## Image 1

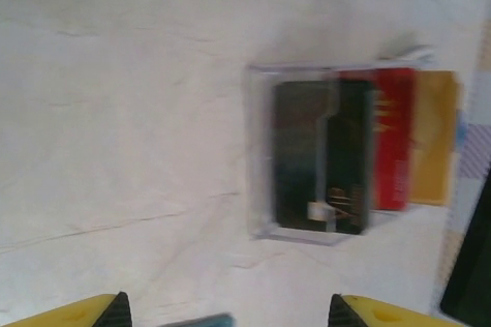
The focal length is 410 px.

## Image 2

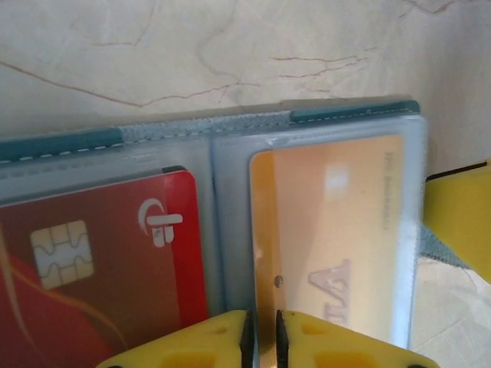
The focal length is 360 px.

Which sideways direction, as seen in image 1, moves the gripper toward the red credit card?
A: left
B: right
B: right
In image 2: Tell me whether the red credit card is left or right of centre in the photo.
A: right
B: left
B: left
